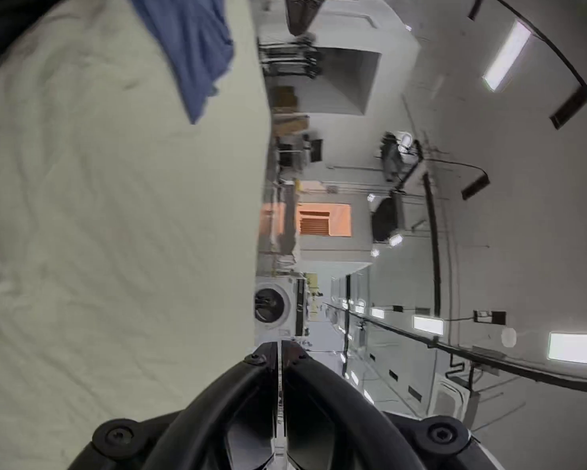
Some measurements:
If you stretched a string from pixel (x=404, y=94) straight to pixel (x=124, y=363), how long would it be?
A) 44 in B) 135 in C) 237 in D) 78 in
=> C)
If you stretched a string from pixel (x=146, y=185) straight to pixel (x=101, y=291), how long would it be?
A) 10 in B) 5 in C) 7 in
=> C)
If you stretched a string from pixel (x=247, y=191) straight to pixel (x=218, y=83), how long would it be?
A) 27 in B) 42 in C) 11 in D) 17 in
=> D)
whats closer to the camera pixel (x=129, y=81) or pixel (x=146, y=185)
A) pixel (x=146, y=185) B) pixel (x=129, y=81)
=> B)
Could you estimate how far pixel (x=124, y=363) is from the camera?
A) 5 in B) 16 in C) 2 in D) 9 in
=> D)
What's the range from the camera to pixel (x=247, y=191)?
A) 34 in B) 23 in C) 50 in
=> A)
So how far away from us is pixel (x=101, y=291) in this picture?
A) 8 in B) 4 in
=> A)
